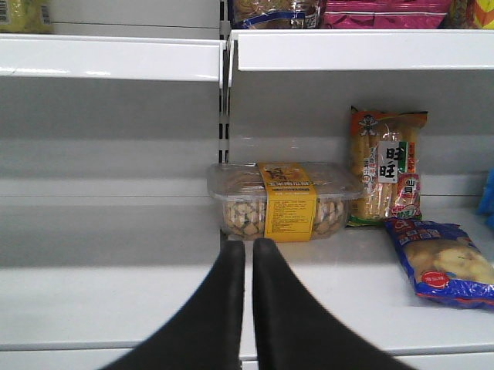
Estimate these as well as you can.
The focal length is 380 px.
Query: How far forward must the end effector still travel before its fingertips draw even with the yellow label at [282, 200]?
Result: About 40 cm, forward only.
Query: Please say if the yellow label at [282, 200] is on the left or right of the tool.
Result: Right, as far as I can tell.
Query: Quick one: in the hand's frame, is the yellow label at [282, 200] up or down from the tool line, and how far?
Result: It's 17 cm down.
